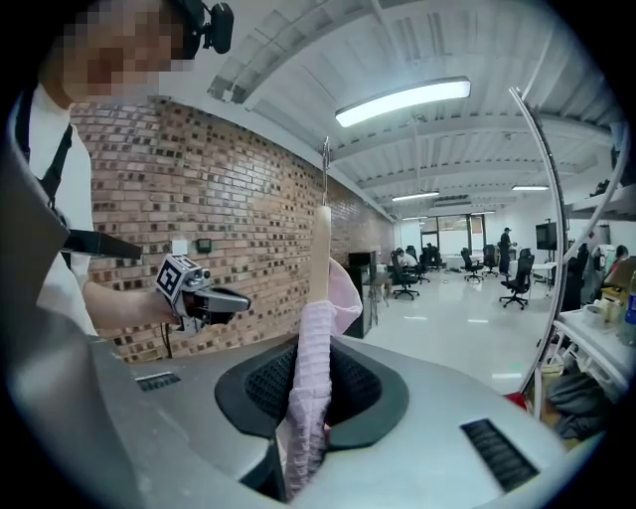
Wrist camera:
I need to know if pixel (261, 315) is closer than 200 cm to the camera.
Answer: Yes
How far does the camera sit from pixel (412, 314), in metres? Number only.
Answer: 2.865
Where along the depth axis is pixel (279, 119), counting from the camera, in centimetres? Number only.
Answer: 163.1
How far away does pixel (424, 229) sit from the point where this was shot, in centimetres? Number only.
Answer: 527.6
